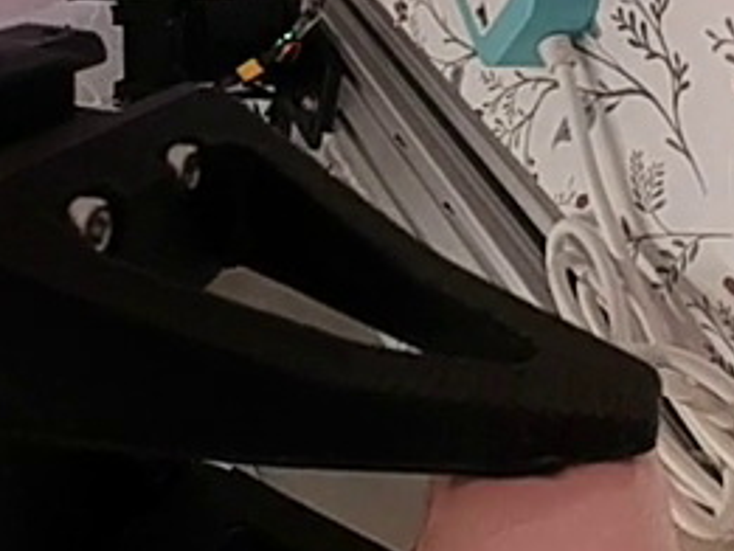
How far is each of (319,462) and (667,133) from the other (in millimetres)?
271

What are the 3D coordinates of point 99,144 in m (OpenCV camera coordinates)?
(-0.031, -0.015, 0.108)

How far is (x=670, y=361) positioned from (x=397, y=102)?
0.273m

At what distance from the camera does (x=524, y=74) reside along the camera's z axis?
0.410m

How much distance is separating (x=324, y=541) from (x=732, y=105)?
8.64 inches

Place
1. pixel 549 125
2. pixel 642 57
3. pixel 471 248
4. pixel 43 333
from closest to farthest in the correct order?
pixel 43 333
pixel 642 57
pixel 549 125
pixel 471 248

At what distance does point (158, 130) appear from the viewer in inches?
4.59

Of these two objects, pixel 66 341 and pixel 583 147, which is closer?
pixel 66 341

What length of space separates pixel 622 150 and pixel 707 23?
66 mm

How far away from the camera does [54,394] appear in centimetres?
9.1

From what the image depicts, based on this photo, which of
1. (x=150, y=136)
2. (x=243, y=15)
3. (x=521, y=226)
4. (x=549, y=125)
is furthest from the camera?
(x=243, y=15)

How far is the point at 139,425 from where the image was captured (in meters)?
0.092

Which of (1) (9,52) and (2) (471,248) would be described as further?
(2) (471,248)

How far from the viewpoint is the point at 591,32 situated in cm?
36.3

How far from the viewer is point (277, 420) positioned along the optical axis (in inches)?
3.62

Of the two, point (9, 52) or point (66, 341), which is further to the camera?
point (9, 52)

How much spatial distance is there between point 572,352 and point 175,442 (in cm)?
4.4

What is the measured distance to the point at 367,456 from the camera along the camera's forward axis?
3.69 inches

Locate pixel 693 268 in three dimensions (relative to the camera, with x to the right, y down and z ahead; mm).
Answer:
(115, -1, 329)

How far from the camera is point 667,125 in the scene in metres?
0.330

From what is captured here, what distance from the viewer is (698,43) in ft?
1.011

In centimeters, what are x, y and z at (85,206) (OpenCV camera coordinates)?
(-3.0, -0.7, 9.9)
